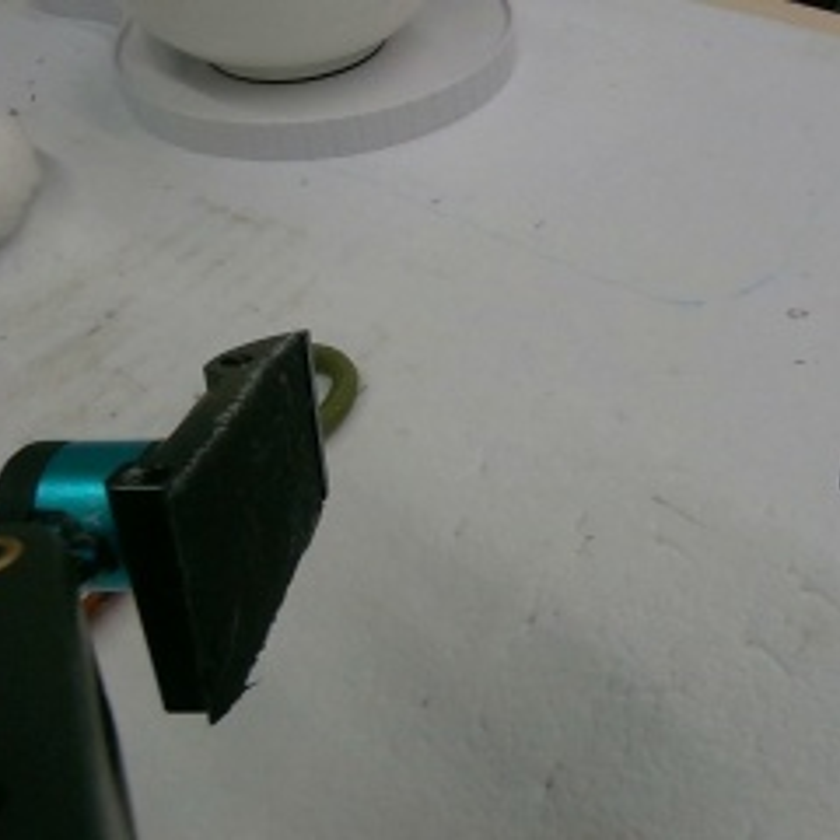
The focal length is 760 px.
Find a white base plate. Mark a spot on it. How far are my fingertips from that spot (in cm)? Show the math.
Where the fingertips would meet: at (584, 463), depth ≈ 11.2 cm
White base plate: at (439, 68), depth ≈ 29.7 cm
Forward = object depth - fingertip depth = 29.7 - 11.2 = 18.5 cm
Right of the fingertips ≈ -4.2 cm
Down from the fingertips ≈ -14.4 cm
Straight-line distance = √(forward² + right² + down²) = √(18.5² + (-4.2)² + (-14.4)²) = 23.8 cm
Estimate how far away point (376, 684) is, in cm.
15.5
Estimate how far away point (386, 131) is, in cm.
28.1
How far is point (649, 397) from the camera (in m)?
0.20
